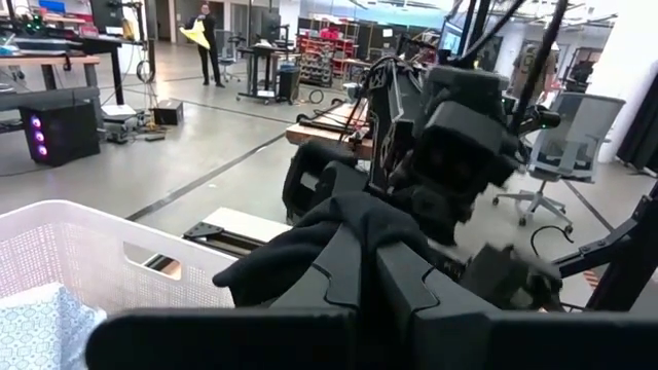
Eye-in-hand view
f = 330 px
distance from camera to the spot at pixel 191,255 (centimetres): 36
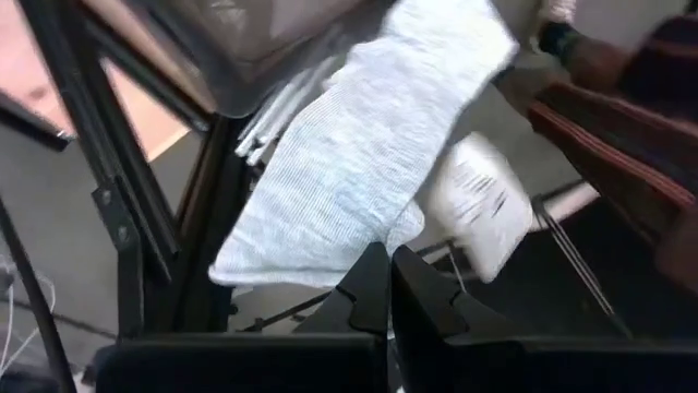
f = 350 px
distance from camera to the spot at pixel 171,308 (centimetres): 18
